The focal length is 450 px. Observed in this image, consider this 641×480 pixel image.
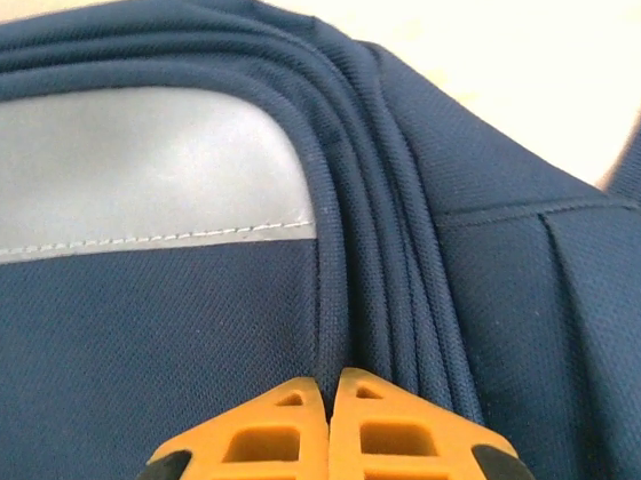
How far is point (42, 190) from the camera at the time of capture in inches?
5.03

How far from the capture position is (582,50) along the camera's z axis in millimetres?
128

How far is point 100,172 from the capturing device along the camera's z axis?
0.406ft

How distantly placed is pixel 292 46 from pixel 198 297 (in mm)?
70

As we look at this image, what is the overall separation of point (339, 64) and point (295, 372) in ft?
0.258

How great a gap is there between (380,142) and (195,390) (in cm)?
7.9

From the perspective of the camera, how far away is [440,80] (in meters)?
0.135

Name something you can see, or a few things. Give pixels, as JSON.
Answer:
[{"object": "large navy-blue fabric backpack", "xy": [512, 303]}]

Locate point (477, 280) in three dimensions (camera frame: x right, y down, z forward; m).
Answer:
(0.036, 0.009, 0.103)

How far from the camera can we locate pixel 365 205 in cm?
10.6

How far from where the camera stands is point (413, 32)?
138mm

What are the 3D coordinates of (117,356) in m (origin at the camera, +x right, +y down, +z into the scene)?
(-0.055, 0.032, 0.123)

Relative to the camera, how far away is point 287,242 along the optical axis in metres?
0.111

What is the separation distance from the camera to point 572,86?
128 mm

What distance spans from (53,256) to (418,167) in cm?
10.3
